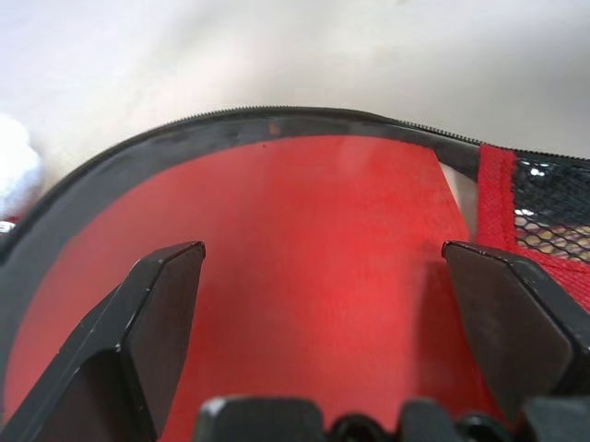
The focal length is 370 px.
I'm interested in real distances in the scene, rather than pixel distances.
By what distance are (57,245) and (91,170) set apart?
3.3 centimetres

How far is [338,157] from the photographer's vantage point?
14.0 centimetres

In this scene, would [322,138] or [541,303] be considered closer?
[541,303]

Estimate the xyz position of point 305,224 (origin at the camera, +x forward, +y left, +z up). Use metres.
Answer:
(0.123, -0.004, 0.000)

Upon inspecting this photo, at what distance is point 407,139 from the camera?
14.7 centimetres

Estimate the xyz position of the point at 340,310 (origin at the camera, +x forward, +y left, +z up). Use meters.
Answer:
(0.103, -0.013, -0.025)

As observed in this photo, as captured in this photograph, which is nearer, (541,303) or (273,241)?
(541,303)

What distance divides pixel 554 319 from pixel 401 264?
5.0cm

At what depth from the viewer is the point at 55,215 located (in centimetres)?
13.6

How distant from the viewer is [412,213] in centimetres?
12.0

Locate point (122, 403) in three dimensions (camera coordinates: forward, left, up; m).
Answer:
(0.060, 0.029, -0.030)

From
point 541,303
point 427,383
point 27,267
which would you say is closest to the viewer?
point 541,303

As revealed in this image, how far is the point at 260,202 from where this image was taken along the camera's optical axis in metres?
0.132

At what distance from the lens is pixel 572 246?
0.108 m

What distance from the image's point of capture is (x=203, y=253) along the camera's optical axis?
104 mm

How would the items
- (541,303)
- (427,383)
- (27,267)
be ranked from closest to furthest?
(541,303), (427,383), (27,267)

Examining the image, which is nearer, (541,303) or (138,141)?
(541,303)

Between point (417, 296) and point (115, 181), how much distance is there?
4.81 inches

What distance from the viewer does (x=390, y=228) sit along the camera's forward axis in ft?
0.387

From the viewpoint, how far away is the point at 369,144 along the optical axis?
144 millimetres

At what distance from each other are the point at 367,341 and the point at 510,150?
0.085 meters

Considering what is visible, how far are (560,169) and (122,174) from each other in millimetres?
162

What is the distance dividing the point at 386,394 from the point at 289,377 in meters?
0.025
